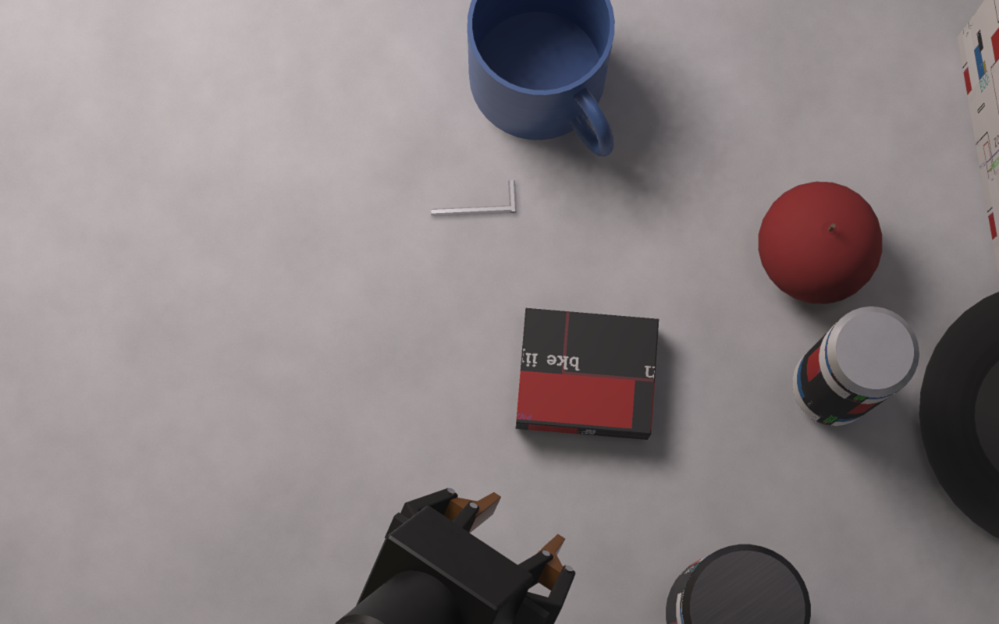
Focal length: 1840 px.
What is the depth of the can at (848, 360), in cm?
103.4
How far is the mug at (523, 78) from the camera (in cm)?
117.7
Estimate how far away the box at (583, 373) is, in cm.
116.2
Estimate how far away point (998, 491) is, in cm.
116.6
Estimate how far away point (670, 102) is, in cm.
122.4
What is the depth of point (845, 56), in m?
1.231
